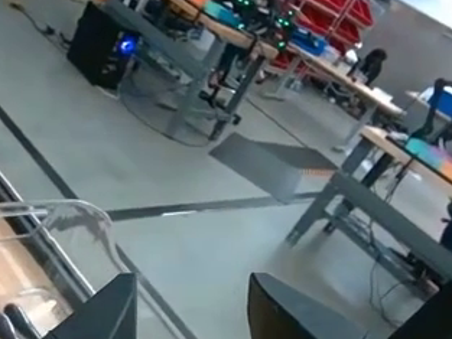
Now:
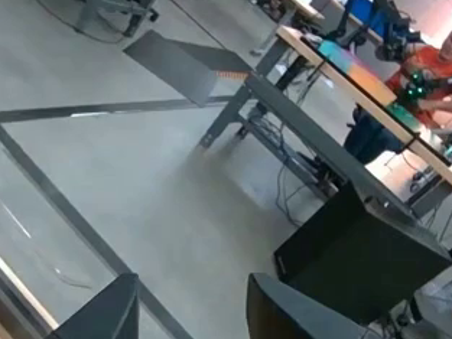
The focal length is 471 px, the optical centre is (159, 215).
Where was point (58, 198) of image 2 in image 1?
[151, 293]
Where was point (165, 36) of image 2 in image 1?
[248, 138]
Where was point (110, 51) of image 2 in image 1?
[197, 154]
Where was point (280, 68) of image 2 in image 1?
[366, 165]
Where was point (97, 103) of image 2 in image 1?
[186, 202]
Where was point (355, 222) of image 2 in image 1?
out of view
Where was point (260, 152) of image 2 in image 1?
[349, 248]
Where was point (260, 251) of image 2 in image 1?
out of view
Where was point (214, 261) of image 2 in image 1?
out of view
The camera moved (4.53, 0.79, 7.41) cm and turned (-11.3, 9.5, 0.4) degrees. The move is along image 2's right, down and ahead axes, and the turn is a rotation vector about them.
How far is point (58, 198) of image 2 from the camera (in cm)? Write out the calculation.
In image 1: (151, 293)
Lens distortion: small
Corrected for the turn = (151, 293) rotated by (11.3, -9.5, -0.4) degrees = (73, 200)
Shift in x = 73 − 58 = 15 px
Pixels from centre = 73 − 159 = -86 px
Depth = (focal length × move right − pixels from centre × move ahead) / shift = (471 × 4.53 − (-86) × 7.41) / 15 = (2133.63 − (-637.26)) / 15 = 2770.89 / 15 = 184.7 cm
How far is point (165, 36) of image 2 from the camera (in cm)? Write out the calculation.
In image 1: (248, 138)
Lens distortion: small
Corrected for the turn = (248, 138) rotated by (11.3, -9.5, -0.4) degrees = (170, 40)
Shift in x = 170 − 165 = 5 px, too small to triangulate
Depth by eye ≈ 399.1 cm
